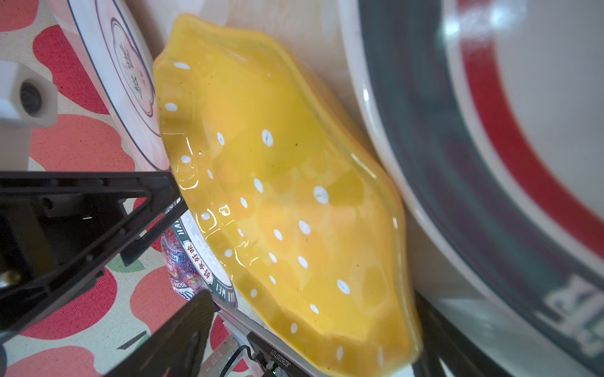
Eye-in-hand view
The z-distance from the camera to the surface at 427,316 is 7.5 centimetres.
The surface at 550,189 lies at roughly 4.7 centimetres from the camera.
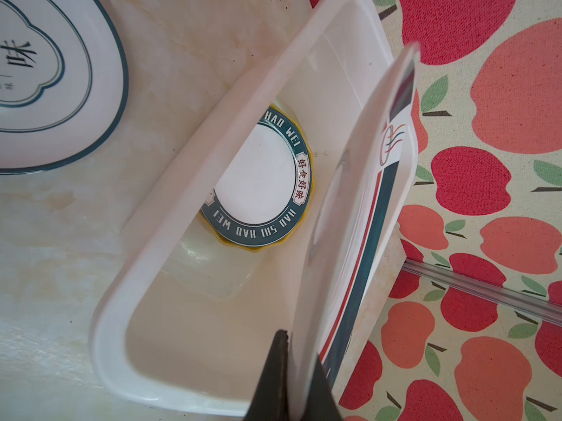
The z-distance from the camera to the surface at 355,335 is 64.4 centimetres.
The surface at 504,170 lies at roughly 40.9 centimetres from the camera.
